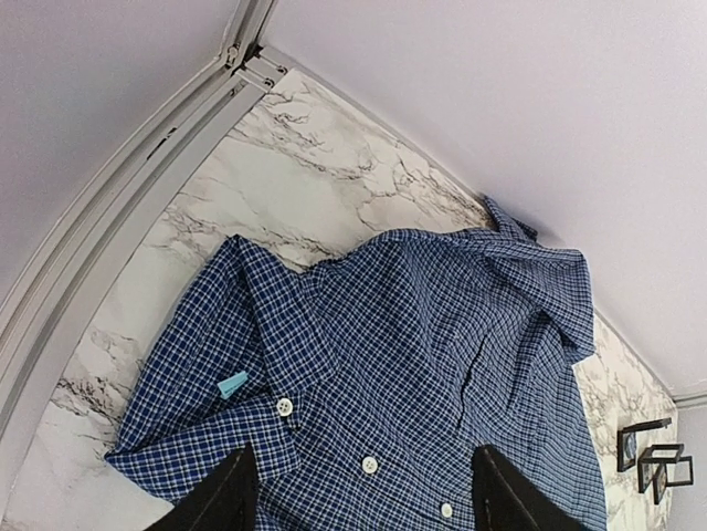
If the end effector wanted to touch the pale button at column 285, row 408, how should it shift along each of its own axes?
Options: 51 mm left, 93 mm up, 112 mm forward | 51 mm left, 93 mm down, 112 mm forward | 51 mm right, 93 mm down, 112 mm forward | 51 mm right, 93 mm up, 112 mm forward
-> 51 mm left, 93 mm down, 112 mm forward
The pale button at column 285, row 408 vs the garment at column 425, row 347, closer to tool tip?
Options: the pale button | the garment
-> the pale button
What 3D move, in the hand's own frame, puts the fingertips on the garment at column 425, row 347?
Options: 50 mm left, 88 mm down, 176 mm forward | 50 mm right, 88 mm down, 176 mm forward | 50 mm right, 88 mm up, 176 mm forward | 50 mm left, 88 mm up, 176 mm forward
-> 50 mm right, 88 mm down, 176 mm forward
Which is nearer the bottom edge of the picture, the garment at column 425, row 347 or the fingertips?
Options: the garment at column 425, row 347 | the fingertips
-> the fingertips
